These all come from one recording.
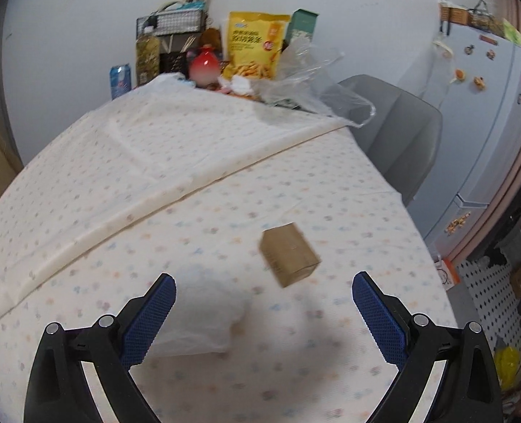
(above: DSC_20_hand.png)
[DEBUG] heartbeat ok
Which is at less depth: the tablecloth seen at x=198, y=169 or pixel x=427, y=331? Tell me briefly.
Going with pixel x=427, y=331.
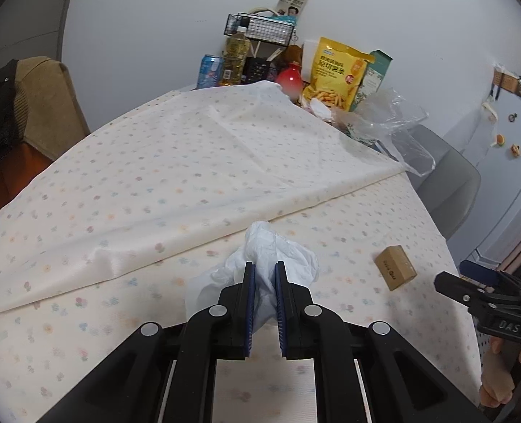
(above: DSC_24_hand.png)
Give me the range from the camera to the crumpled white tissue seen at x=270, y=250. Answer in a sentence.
That's 12.7 centimetres.
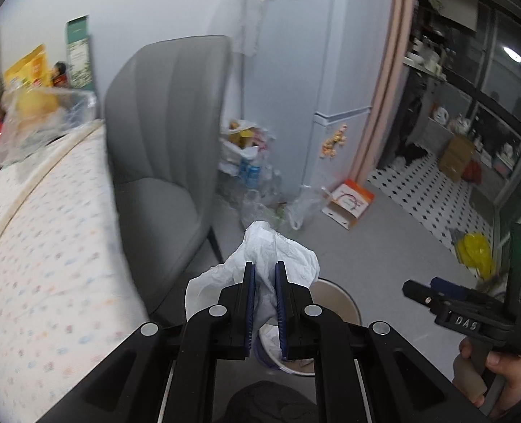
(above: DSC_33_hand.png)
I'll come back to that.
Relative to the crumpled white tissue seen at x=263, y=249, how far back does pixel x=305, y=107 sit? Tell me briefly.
Around 70.1 centimetres deeper.
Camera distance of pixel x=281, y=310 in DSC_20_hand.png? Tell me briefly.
Roughly 16.5 centimetres.
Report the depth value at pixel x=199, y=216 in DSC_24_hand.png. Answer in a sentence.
It's 19.0 centimetres away.
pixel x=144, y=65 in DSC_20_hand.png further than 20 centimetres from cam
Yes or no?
Yes
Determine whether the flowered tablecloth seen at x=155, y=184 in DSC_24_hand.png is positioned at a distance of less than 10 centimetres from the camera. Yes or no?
No
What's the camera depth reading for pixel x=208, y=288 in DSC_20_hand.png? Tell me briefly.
Maybe 17.0 centimetres.
